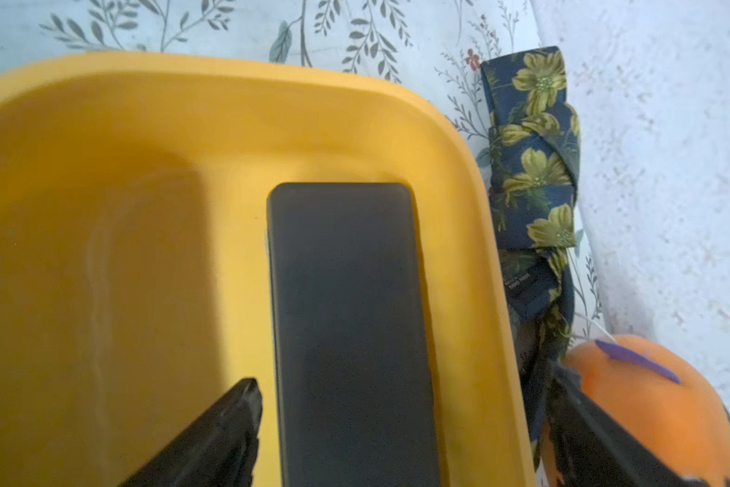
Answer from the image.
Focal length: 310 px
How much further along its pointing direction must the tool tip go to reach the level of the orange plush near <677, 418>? 3.3 centimetres.
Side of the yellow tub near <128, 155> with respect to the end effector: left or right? Left.
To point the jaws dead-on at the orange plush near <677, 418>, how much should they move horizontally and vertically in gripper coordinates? 13.2 centimetres right, 5.9 centimetres down.
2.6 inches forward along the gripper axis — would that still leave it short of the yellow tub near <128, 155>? No.
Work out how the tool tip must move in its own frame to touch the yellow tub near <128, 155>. 10.3 centimetres left, 5.6 centimetres up, 4.9 centimetres forward.
